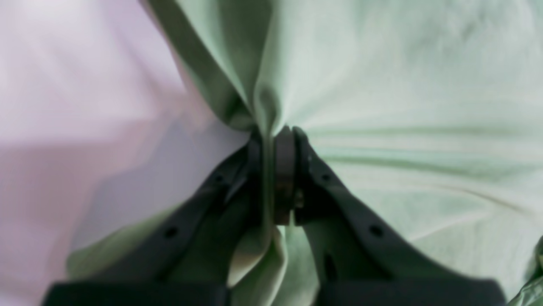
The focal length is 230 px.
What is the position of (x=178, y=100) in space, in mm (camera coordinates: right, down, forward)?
(-50, -28, 118)

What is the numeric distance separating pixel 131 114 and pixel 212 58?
0.049 meters

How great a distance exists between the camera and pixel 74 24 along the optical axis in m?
0.106

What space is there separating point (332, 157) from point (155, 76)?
104 mm

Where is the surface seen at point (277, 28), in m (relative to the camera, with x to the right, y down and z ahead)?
(0.001, -0.063, 0.115)

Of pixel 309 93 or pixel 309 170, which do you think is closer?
pixel 309 170

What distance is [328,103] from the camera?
131mm

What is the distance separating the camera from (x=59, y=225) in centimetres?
11.4

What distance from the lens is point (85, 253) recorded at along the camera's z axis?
0.381ft

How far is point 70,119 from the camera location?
110 millimetres

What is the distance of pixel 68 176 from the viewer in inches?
4.43

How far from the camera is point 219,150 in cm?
12.2

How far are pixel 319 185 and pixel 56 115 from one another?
12.7cm

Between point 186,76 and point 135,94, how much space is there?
26mm

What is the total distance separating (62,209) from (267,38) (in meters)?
0.133

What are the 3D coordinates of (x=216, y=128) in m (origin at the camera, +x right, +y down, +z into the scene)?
(-0.031, -0.014, 0.119)

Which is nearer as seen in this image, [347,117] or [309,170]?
[309,170]

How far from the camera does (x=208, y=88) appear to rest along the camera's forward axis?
0.372 feet

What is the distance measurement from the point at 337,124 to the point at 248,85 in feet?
0.182

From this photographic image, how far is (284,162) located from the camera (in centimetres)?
9.2
